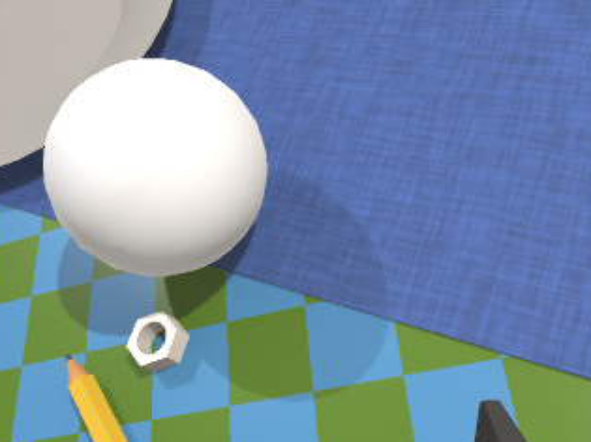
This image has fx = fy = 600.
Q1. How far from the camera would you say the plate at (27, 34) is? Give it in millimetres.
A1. About 300 mm.

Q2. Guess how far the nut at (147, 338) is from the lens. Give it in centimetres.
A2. Somewhere near 19.9 cm.

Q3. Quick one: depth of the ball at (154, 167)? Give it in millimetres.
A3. Somewhere near 155 mm.

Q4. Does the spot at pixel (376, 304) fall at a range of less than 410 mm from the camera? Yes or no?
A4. Yes.

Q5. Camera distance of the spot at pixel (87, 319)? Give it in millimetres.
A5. I'd estimate 216 mm.

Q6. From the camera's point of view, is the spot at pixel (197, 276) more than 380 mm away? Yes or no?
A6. No.

